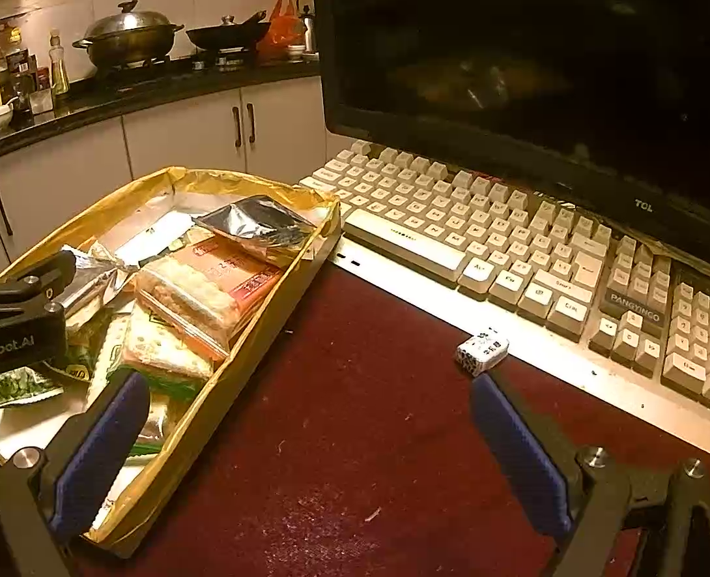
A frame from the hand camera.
Q1. If you measured from the camera, would the spot at pixel x=513, y=348 or the spot at pixel x=614, y=232 be closer?
A1. the spot at pixel x=513, y=348

Q2. depth of the spot at pixel x=45, y=55
A rough figure will do.
A2. about 0.86 m

Q3. Estimate depth: the spot at pixel x=582, y=300. A rough figure will do.
A3. about 0.25 m

Q4. how far away is the spot at pixel x=225, y=468 from the camera in this shot
A rough figure will do.
A4. about 0.18 m

Q5. Looking at this photo, what's the depth of the spot at pixel x=379, y=499? A rough figure will do.
A5. about 0.17 m

Q6. Depth reading at the spot at pixel x=64, y=359? A rough figure will do.
A6. about 0.18 m

